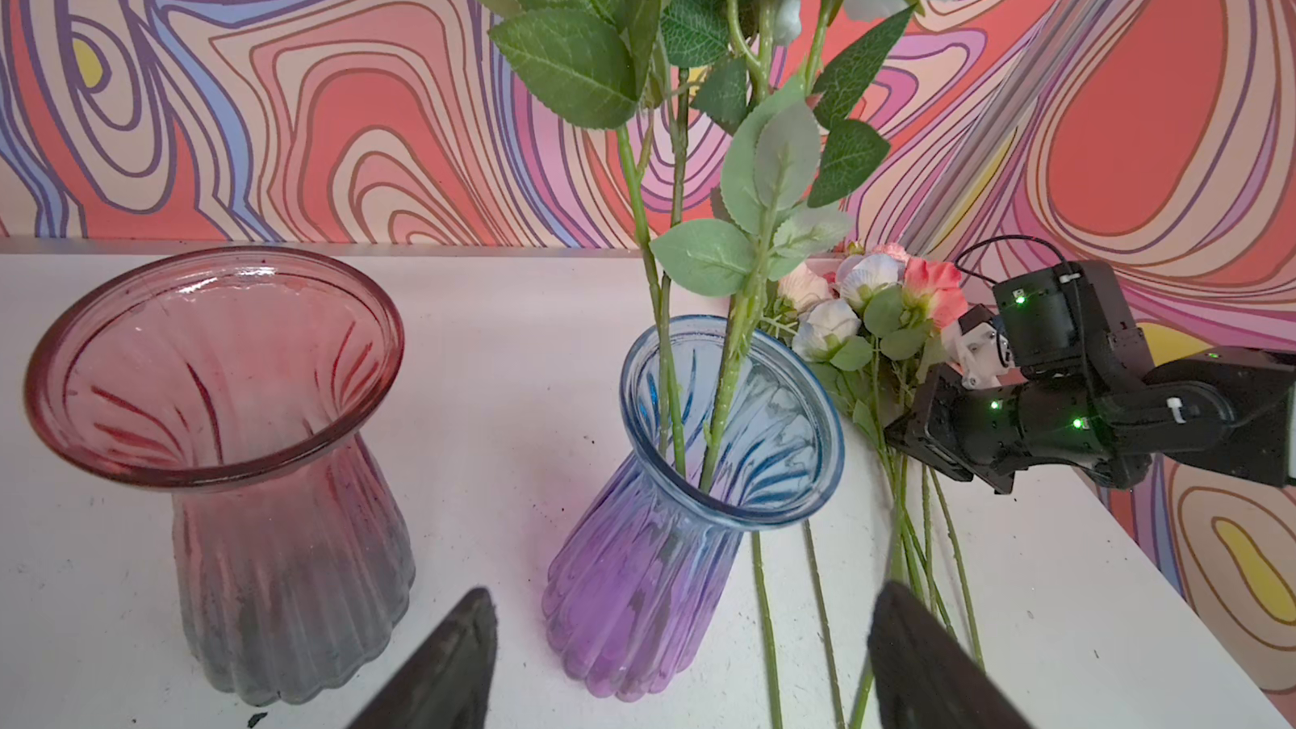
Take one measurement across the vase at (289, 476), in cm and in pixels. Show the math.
Actual size ≈ 20.7 cm
Opposite edges: (144, 266), (393, 626)
Size in pixels = √((393 - 144)² + (626 - 266)²) = 438 px
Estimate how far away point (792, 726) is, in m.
0.355
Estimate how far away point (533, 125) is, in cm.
54.4
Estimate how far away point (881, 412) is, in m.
0.558
